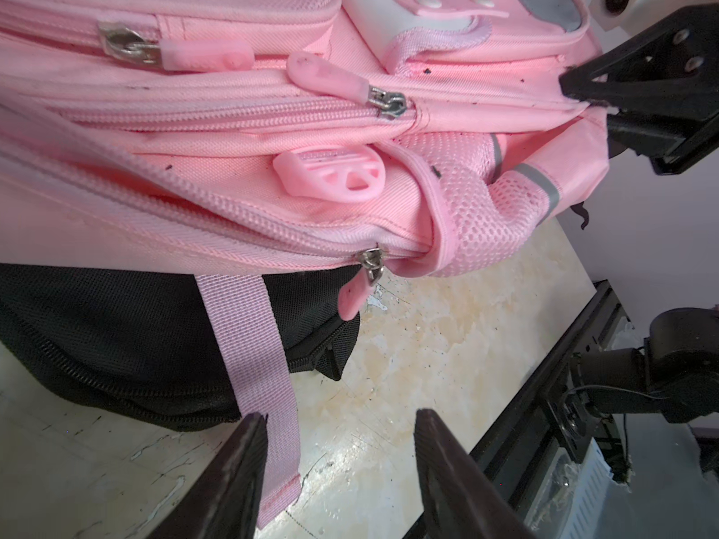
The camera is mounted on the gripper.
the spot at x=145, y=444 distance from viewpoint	5in
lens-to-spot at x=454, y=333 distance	12in
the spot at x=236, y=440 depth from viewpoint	3in
